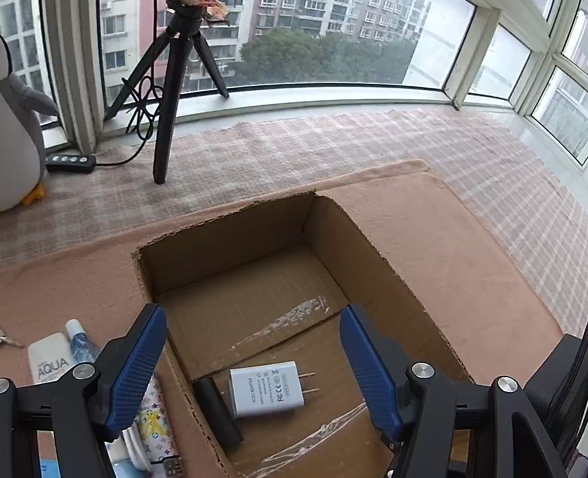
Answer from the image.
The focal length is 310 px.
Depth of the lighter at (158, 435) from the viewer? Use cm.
16.4
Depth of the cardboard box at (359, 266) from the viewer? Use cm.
25.6
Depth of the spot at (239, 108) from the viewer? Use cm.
43.3
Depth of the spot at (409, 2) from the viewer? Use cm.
47.4
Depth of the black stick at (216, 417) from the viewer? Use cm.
17.6
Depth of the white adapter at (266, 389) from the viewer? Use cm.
18.9
